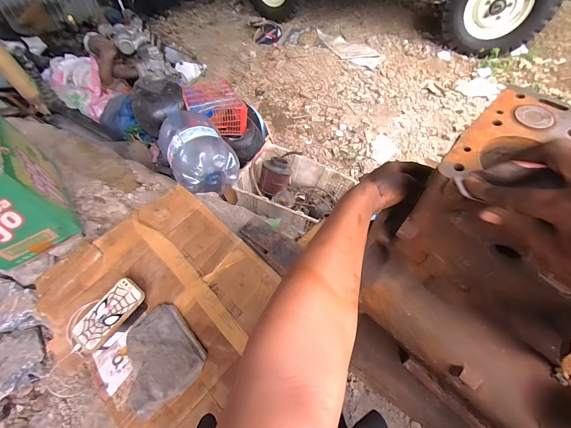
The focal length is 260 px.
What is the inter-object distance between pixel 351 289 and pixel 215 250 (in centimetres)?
50.0

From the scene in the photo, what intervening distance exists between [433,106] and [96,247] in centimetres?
215.4

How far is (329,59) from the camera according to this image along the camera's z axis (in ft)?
7.296

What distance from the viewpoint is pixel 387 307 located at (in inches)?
19.03

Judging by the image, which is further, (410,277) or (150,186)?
(150,186)

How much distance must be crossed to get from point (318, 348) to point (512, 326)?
312mm

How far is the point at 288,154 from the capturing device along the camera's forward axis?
1226 mm

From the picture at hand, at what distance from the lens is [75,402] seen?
56.5 cm

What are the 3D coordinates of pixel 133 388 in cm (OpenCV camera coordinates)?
(-32.4, 37.1, 55.4)

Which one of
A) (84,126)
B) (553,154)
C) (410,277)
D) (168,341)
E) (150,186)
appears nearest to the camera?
(553,154)

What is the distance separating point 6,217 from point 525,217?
2.939 feet

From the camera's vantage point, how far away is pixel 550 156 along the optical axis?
7.91 inches

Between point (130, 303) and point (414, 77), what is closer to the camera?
point (130, 303)

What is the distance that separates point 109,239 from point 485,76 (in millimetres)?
2610

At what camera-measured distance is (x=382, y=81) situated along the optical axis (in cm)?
207.8

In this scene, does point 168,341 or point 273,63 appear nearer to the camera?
point 168,341

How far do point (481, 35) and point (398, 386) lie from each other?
2568 mm

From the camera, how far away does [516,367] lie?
0.380 meters

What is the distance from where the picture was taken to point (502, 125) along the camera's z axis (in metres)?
0.292

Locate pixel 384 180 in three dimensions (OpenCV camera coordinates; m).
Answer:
(0.140, -0.047, 0.367)

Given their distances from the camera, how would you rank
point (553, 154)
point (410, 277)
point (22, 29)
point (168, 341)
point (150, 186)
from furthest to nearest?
point (22, 29) → point (150, 186) → point (168, 341) → point (410, 277) → point (553, 154)

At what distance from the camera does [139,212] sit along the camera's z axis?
730 mm

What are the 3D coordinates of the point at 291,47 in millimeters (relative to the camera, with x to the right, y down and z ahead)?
(50, -1483, 2322)
